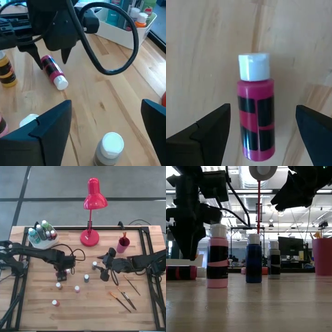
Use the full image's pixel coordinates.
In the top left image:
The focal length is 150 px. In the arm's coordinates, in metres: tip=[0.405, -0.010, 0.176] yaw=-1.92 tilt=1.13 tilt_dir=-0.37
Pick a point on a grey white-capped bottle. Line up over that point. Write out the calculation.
Grey white-capped bottle: pixel (109, 147)
Where the gripper would land: (101, 153)
Offset right in the picture: about 0.009 m
Offset up in the picture: about 0.003 m
Picture right, in the arm's axes = (cos(yaw), sin(yaw)) = (cos(-1.92), sin(-1.92)) = (-0.342, -0.940)
Picture up, in the arm's axes = (-sin(yaw), cos(yaw)) = (0.940, -0.342)
Move = offset right * picture right + offset up * picture up = 0.009 * (-0.342, -0.940) + 0.003 * (0.940, -0.342) = (0.000, -0.009) m
Target = tip + move = (0.405, -0.010) + (0.000, -0.009) = (0.405, -0.019) m
Distance to move = sqrt(0.000^2 + (-0.009)^2) = 0.009 m
Lined up already (within 0.02 m)? 0.009 < 0.02, so yes
